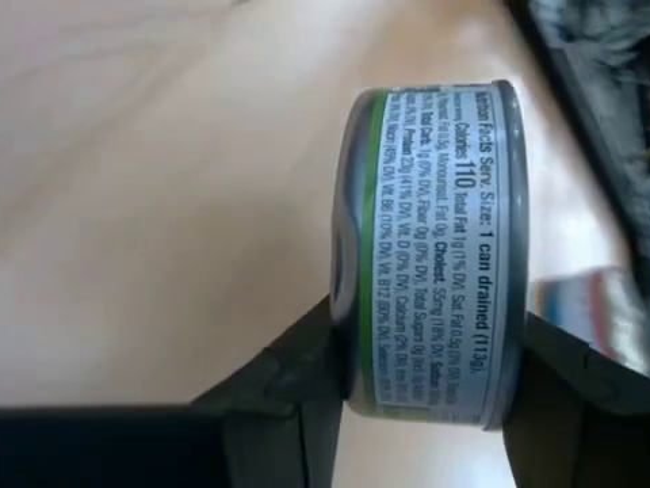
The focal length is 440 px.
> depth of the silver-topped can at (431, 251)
7.7 centimeters or so.
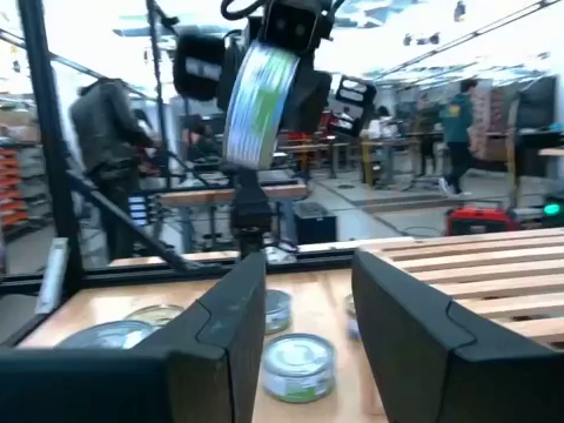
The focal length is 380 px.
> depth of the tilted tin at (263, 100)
28.9 centimeters or so.
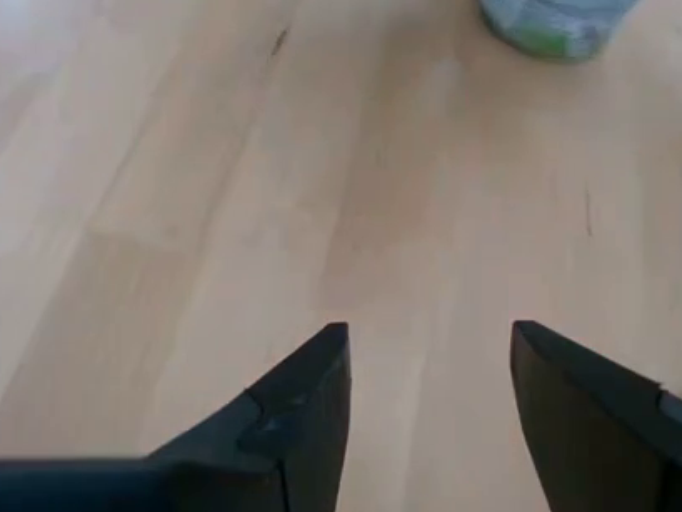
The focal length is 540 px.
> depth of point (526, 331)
9.8 centimeters or so.
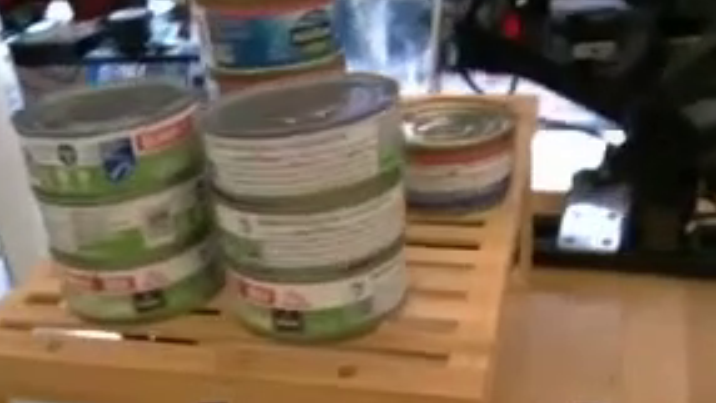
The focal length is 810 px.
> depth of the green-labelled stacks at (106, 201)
35.2 centimeters or so.
